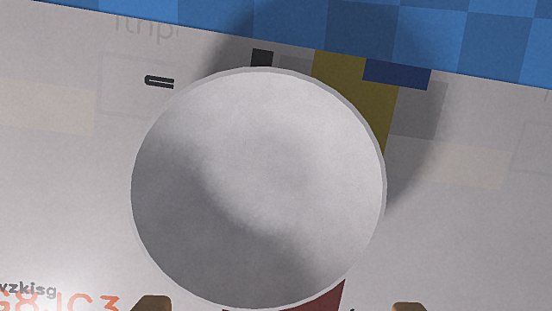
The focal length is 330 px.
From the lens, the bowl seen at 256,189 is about 0.24 m away.
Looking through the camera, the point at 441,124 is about 0.24 m away.
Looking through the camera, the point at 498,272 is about 0.28 m away.
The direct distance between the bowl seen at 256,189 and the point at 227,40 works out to 0.10 m.
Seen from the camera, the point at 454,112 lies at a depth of 0.24 m.
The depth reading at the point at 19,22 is 0.21 m.
